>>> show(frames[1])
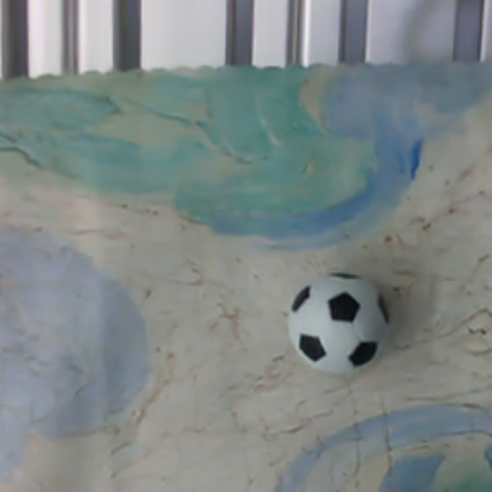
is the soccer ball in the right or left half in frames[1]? Right.
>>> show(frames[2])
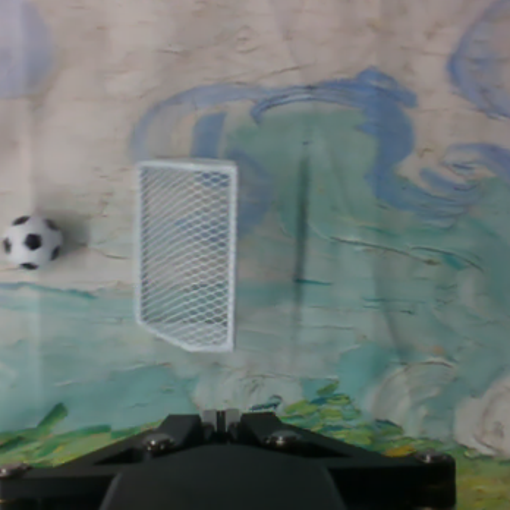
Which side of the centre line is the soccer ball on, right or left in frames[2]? Left.
